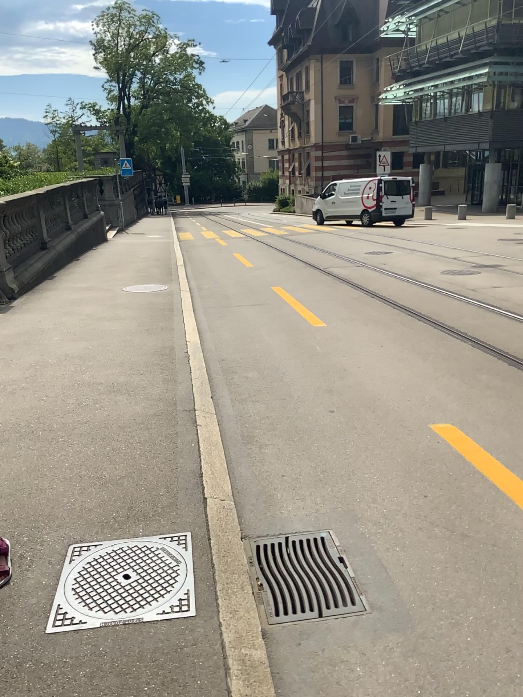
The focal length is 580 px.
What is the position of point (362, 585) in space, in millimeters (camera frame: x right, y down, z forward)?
(402, 965, 2287)

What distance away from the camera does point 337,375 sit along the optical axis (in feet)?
15.1

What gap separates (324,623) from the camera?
209cm

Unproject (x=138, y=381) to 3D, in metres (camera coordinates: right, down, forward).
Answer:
(-0.95, 0.32, 4.55)

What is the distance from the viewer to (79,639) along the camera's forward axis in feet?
6.33

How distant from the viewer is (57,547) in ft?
7.98

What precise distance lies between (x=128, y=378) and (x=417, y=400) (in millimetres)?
2223

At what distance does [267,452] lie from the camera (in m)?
3.43

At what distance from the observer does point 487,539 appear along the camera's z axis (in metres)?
2.54

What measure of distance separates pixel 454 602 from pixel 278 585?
0.67 meters

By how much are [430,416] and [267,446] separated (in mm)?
1153

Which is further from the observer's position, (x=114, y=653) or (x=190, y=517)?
(x=190, y=517)

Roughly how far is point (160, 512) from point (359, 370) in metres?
2.45

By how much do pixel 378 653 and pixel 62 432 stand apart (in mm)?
2348

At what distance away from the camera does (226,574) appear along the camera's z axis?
227cm

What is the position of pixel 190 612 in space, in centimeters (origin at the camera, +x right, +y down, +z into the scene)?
(-25, 96, 205)

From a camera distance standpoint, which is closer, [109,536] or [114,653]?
[114,653]

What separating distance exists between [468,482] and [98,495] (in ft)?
6.22

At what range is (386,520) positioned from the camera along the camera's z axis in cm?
272

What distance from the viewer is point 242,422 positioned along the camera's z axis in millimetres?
3854
